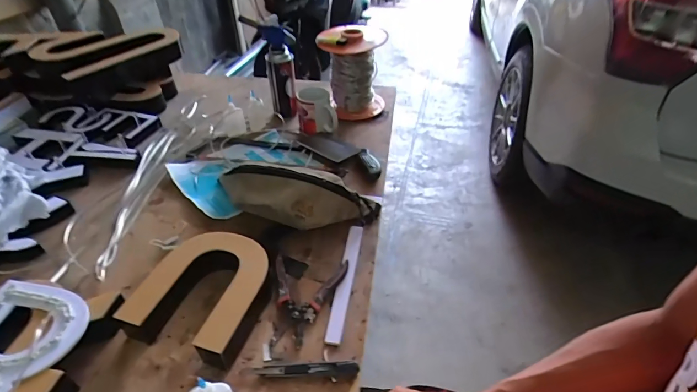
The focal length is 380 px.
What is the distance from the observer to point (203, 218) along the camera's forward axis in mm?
720

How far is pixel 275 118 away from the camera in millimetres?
967

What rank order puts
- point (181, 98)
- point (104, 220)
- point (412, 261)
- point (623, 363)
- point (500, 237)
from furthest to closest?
1. point (500, 237)
2. point (412, 261)
3. point (181, 98)
4. point (104, 220)
5. point (623, 363)

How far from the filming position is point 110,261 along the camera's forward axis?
25.46 inches

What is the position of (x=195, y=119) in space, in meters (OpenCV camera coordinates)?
(-0.403, -0.201, 1.005)

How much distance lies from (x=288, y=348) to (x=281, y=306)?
2.63 inches

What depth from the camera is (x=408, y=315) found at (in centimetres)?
144.6

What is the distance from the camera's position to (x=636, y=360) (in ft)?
1.254

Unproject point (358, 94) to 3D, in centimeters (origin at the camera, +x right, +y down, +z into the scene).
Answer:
(2.6, -26.3, 98.8)

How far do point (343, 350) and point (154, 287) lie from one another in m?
0.286

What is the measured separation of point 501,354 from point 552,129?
828mm

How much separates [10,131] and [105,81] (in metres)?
0.246

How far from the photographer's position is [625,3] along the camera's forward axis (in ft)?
4.496

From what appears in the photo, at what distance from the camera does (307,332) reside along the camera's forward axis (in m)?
0.551

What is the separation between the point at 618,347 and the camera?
15.42 inches

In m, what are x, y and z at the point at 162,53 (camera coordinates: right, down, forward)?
(-0.519, -0.400, 1.069)

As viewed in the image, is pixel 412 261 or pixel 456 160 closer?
pixel 412 261

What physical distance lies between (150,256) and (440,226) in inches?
54.52

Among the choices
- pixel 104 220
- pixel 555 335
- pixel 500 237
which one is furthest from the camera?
pixel 500 237

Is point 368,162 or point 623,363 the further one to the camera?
point 368,162

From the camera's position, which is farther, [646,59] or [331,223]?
[646,59]

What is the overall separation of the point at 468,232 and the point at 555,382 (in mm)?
1442

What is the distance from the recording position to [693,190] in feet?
3.528
